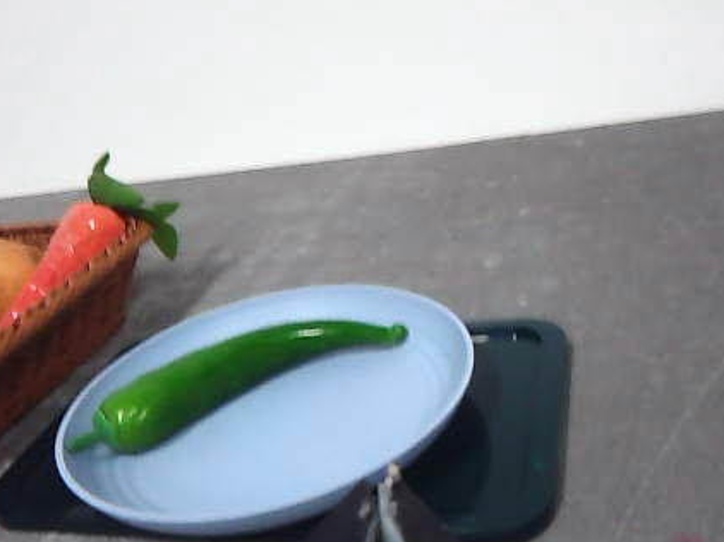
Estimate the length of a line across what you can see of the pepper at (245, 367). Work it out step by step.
Real size: about 15.3 cm
Opposite edges: (68, 442), (355, 322)
Size in the image = sqrt((355 - 68)^2 + (442 - 322)^2) = 311 px
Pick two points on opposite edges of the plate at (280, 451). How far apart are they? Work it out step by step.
Real size: about 18.9 cm
Opposite edges: (61, 473), (470, 350)
Size in the image = sqrt((470 - 61)^2 + (473 - 350)^2) = 427 px
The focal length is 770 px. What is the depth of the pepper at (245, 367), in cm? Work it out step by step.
Distance from the camera = focal length * real size / size in the image = 770 * 15.3 / 311 = 37.9 cm
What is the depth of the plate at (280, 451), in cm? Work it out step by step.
Distance from the camera = focal length * real size / size in the image = 770 * 18.9 / 427 = 34.1 cm
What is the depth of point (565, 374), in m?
0.37
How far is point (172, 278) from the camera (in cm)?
57.8
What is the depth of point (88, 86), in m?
0.76
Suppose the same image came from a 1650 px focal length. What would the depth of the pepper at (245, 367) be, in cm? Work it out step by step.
Distance from the camera = focal length * real size / size in the image = 1650 * 15.3 / 311 = 81.2 cm
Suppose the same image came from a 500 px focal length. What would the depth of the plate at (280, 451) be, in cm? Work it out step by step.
Distance from the camera = focal length * real size / size in the image = 500 * 18.9 / 427 = 22.1 cm
